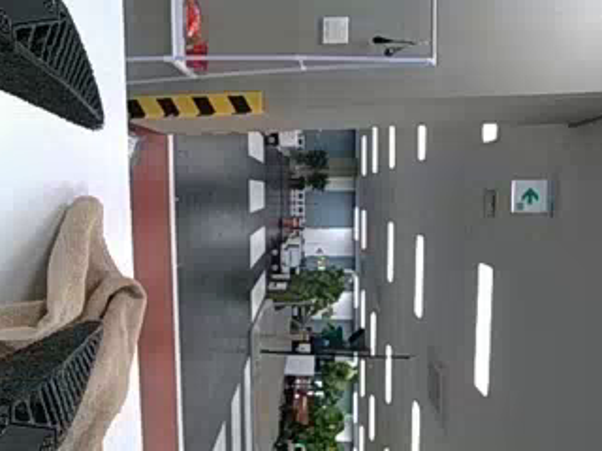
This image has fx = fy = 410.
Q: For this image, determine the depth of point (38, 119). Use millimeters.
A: Roughly 360 millimeters from the viewpoint.
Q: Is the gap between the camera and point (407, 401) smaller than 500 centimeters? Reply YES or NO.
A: NO
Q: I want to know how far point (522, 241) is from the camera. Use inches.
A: 133.9 inches or so.
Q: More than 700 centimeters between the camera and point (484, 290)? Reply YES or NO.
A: NO
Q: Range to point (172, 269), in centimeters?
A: Somewhere near 301.5 centimeters.
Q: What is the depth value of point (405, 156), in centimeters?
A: Approximately 748.0 centimeters.
